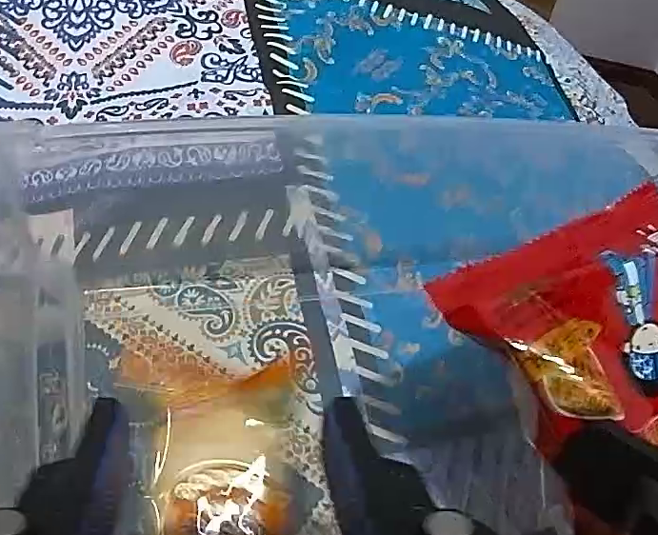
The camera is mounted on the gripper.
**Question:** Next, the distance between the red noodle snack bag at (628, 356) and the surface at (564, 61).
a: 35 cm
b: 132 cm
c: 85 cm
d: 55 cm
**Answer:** a

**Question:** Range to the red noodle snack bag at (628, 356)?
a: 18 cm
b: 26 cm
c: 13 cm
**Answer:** c

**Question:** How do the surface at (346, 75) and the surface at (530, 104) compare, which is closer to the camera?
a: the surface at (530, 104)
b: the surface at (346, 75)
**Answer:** b

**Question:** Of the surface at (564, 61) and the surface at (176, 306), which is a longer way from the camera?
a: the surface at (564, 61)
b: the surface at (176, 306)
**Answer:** a

